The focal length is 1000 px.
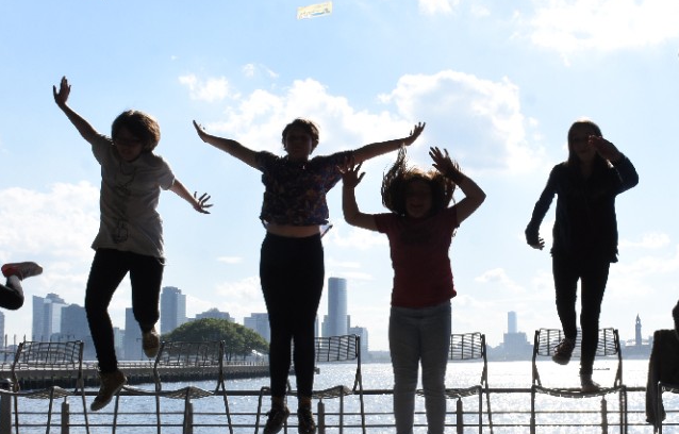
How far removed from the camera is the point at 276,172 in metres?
6.72

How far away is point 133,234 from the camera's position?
21.2 feet

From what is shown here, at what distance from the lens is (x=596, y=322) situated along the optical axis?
676 cm

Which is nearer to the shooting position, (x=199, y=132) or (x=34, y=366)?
(x=199, y=132)

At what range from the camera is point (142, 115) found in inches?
268

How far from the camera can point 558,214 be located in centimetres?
672

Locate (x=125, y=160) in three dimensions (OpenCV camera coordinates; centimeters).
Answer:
(-140, -37, 674)

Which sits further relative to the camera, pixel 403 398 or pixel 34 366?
pixel 34 366

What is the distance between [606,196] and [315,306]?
2079mm

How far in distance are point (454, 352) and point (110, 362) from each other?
366 cm

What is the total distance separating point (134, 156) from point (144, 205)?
41 cm

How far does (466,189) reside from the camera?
666cm

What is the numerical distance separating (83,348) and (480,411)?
17.7ft

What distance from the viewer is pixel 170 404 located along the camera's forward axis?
6976 cm

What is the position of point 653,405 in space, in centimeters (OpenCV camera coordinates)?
(237, 143, 731)

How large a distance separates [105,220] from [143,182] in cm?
34

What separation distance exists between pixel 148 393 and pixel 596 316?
18.2ft

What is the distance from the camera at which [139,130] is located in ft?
22.2

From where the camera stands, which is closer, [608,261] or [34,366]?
[608,261]

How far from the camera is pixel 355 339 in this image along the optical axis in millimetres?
10124

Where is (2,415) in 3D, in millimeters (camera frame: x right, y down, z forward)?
(-4382, 2603, 13428)
